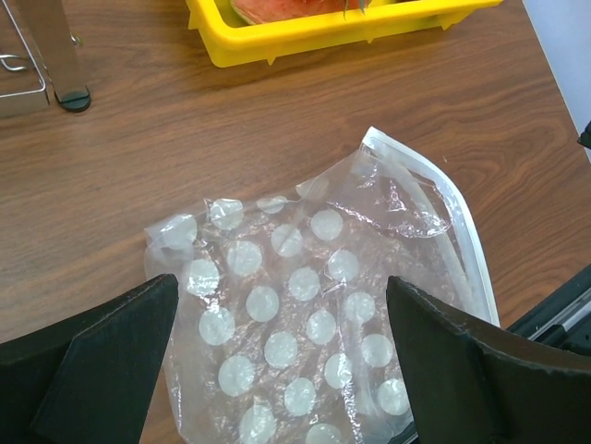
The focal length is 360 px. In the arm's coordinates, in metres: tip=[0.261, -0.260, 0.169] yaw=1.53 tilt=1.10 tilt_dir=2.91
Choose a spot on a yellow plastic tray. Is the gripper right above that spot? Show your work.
Yellow plastic tray: pixel (235, 42)
Spot straight below the gripper: (219, 295)
Offset right in the picture ≈ -0.010 m (measured parallel to the ground, though from here the point appears right of the landing spot)
Offset up in the picture ≈ 0.184 m
Picture right, in the arm's axes = (cos(yaw), sin(yaw)) = (cos(1.53), sin(1.53)) = (0.041, 0.999)
Picture up, in the arm's axes = (-sin(yaw), cos(yaw)) = (-0.999, 0.041)
Move = offset right * picture right + offset up * picture up = -0.010 * (0.041, 0.999) + 0.184 * (-0.999, 0.041) = (-0.184, -0.002) m
Goal = tip + move = (0.261, -0.260) + (-0.184, -0.002) = (0.077, -0.262) m
Distance to move = sqrt((-0.184)^2 + (-0.002)^2) = 0.184 m
Lined up (within 0.02 m)? 0.184 >= 0.02, so no
